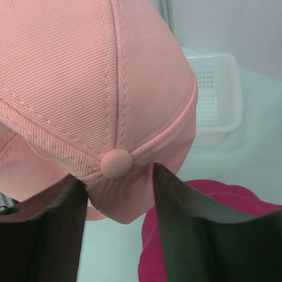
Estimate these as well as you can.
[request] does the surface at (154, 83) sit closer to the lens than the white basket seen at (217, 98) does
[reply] Yes
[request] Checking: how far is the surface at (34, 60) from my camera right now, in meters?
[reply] Approx. 0.092 meters
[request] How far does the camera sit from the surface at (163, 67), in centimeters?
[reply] Approx. 12.1 centimeters
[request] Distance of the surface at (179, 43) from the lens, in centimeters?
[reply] Approx. 87.5 centimeters
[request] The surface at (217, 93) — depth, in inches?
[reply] Approx. 25.9 inches
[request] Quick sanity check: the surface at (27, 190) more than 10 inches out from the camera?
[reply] No
